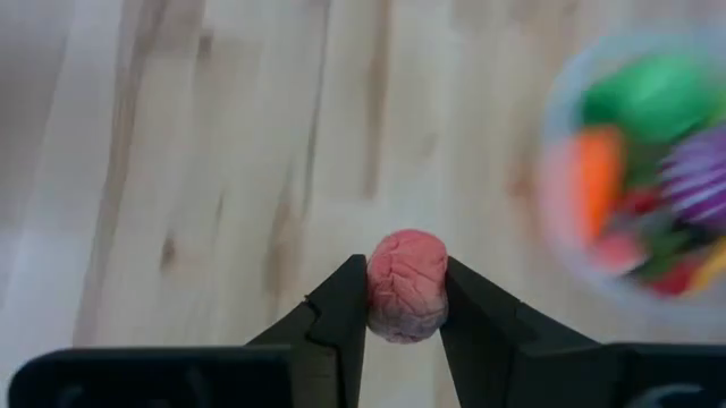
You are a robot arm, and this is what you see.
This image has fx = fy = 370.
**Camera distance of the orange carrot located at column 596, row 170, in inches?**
That's 8.0 in.

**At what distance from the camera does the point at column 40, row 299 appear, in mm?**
222 mm from the camera.

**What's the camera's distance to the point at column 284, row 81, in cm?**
That's 25.0 cm.

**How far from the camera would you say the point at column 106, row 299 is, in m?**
The camera is 0.224 m from the point at column 106, row 299.

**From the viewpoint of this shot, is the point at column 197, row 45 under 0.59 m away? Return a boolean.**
True

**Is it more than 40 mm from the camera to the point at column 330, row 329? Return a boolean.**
True

